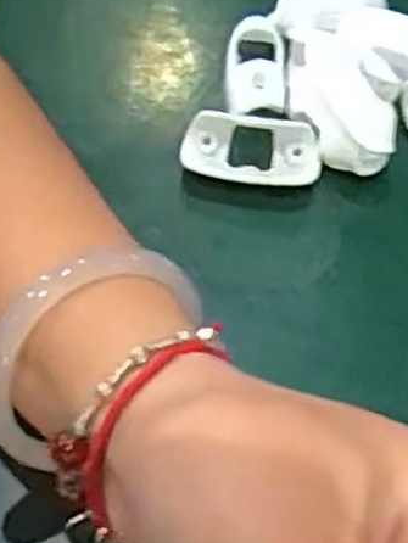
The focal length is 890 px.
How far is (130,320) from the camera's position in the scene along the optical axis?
24.2cm

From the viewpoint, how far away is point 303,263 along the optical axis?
335 millimetres

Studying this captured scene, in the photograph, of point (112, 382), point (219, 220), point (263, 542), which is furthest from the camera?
point (219, 220)

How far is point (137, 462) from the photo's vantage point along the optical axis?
208mm

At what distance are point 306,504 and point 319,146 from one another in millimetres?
188

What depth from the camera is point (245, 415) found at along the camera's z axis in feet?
0.666

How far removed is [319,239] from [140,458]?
0.512 ft

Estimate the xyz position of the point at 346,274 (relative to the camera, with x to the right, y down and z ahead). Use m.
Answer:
(0.054, 0.001, 0.336)

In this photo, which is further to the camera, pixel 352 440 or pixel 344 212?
pixel 344 212

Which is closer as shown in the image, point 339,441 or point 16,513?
point 339,441

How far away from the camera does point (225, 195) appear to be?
34.3cm

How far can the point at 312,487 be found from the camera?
0.620 ft

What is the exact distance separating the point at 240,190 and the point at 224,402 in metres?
0.149

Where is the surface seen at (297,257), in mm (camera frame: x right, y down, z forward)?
(35, -5, 335)

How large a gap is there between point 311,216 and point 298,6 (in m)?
0.103

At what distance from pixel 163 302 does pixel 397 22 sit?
19.1 centimetres

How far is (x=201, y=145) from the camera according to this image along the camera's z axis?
1.150 feet

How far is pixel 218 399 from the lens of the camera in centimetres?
20.7

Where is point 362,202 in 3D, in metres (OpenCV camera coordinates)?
(0.063, -0.027, 0.349)

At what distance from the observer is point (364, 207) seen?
348 mm

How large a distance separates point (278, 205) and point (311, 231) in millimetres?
16

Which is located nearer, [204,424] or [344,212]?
[204,424]

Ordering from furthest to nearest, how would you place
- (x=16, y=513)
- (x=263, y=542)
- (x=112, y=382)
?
(x=16, y=513) → (x=112, y=382) → (x=263, y=542)
